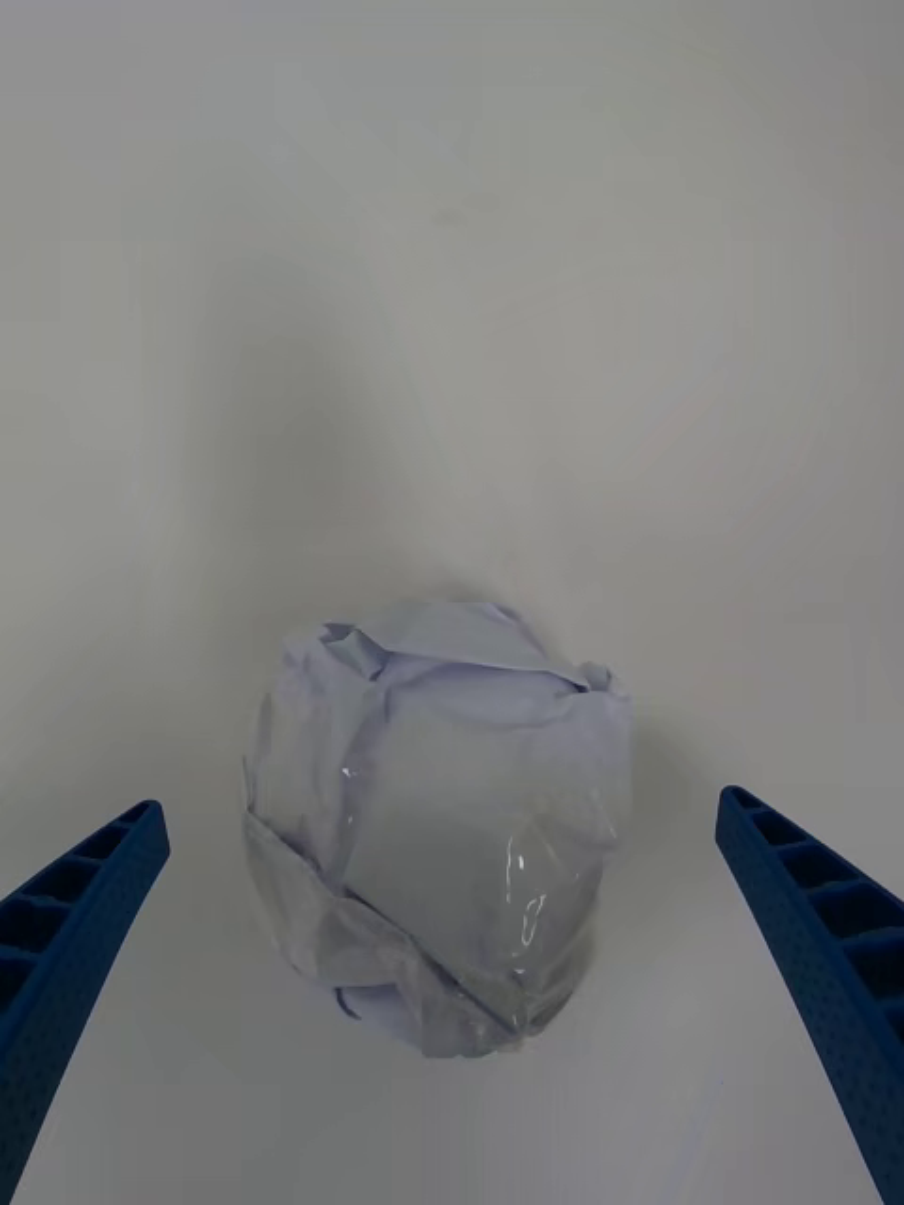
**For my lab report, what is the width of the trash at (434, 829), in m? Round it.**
About 0.06 meters, judging by the image.

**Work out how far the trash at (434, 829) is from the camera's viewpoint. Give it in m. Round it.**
Around 0.11 meters.

